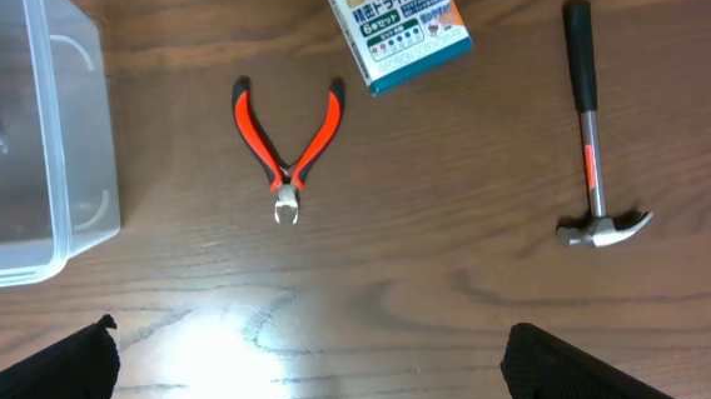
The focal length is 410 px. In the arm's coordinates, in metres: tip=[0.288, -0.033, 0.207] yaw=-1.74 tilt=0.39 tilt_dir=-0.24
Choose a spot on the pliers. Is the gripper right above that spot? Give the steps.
Pliers: at (287, 176)
Where the gripper would land: (300, 243)
Offset right in the image: about -0.010 m
Offset up in the image: about 0.051 m
Image right, in the arm's axes = (cos(yaw), sin(yaw)) = (cos(-1.74), sin(-1.74)) = (-0.168, -0.986)
Image up, in the arm's axes = (-sin(yaw), cos(yaw)) = (0.986, -0.168)
Move = offset right * image right + offset up * image up = -0.010 * (-0.168, -0.986) + 0.051 * (0.986, -0.168) = (0.052, 0.001) m
New position = tip + move = (0.288, -0.033) + (0.052, 0.001) = (0.340, -0.032) m
Length of the move = sqrt(0.052^2 + 0.001^2) = 0.052 m
Lined up (within 0.02 m)? 0.052 >= 0.02, so no
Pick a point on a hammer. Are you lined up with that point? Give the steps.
Hammer: at (606, 230)
Where the gripper would land: (300, 243)
Offset right in the image: about 0.228 m
Offset up in the image: about 0.013 m
Image right, in the arm's axes = (cos(yaw), sin(yaw)) = (cos(-1.74), sin(-1.74)) = (-0.168, -0.986)
Image up, in the arm's axes = (-sin(yaw), cos(yaw)) = (0.986, -0.168)
Move = offset right * image right + offset up * image up = 0.228 * (-0.168, -0.986) + 0.013 * (0.986, -0.168) = (-0.025, -0.227) m
New position = tip + move = (0.288, -0.033) + (-0.025, -0.227) = (0.263, -0.260) m
Length of the move = sqrt((-0.025)^2 + (-0.227)^2) = 0.228 m
Lined up (within 0.02 m)? 0.228 >= 0.02, so no
